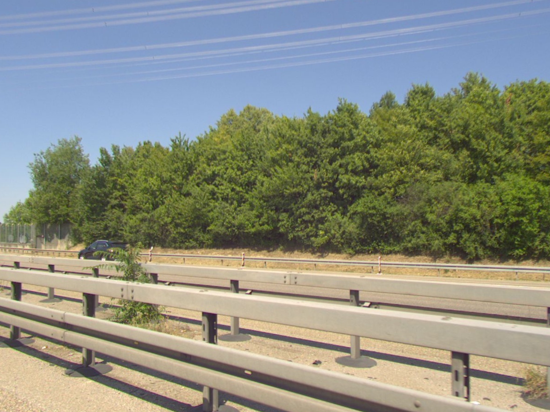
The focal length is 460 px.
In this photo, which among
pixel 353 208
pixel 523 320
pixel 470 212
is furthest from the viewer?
pixel 353 208

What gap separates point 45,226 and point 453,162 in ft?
157

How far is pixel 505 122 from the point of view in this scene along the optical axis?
33313mm

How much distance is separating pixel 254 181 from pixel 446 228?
1674 centimetres

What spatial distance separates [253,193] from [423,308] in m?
28.2

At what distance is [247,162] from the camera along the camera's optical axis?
42.3m

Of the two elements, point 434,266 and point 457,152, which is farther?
point 457,152

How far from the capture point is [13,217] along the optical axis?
2643 inches

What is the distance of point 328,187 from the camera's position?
36807mm

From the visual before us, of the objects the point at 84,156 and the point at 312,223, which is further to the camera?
the point at 84,156

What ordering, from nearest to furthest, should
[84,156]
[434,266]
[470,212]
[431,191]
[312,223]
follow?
1. [434,266]
2. [470,212]
3. [431,191]
4. [312,223]
5. [84,156]

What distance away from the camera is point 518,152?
31.1 meters

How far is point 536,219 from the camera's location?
2878cm

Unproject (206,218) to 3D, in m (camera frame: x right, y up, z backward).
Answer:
(-6.35, -1.08, -42.24)

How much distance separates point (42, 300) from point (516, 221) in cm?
2708

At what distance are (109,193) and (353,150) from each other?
28446mm

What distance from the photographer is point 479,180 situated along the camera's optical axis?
107 ft

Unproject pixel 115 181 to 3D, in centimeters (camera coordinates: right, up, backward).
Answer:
(-1747, 255, -4979)

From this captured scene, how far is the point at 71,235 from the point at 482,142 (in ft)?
153

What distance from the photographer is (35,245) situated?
185ft

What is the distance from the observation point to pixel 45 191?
5656cm

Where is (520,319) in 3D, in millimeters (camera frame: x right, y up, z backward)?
(5013, -2273, -9615)

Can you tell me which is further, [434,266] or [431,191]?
[431,191]
